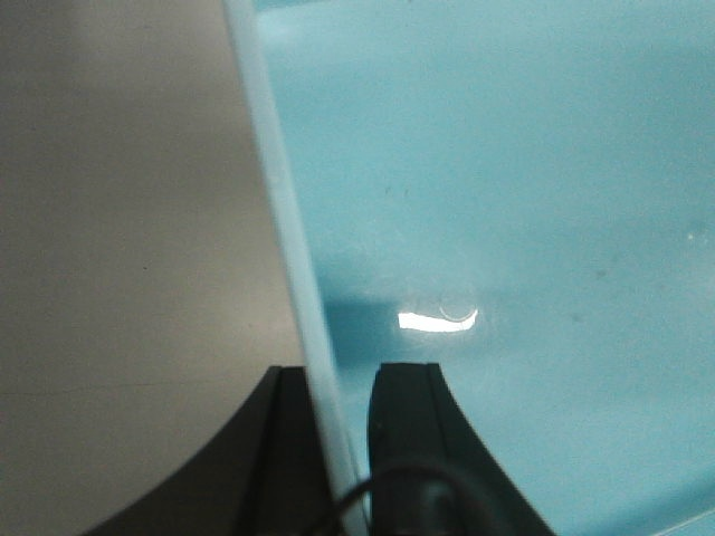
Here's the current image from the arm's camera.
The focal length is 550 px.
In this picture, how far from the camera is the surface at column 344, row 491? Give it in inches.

2.9 in.

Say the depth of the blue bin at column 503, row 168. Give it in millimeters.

181 mm.

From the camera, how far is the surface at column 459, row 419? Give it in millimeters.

87 mm.

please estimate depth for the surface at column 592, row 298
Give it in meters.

0.184 m.

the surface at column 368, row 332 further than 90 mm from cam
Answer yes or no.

Yes.

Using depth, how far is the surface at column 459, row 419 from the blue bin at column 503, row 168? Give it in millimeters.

113 mm.

